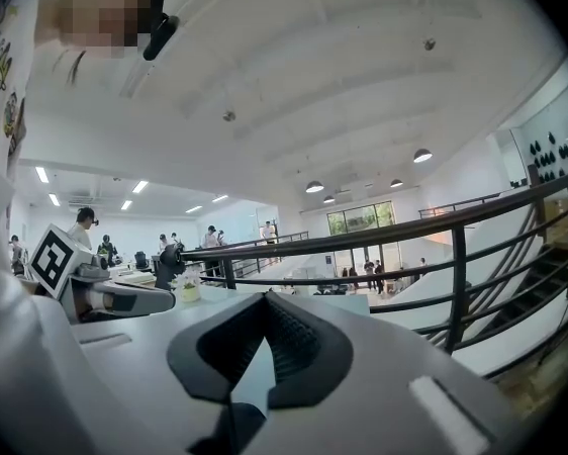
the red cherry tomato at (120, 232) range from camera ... Not found.
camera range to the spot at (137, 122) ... 1.57 m.
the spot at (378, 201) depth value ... 6.32 m.
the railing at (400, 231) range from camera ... 0.64 m.
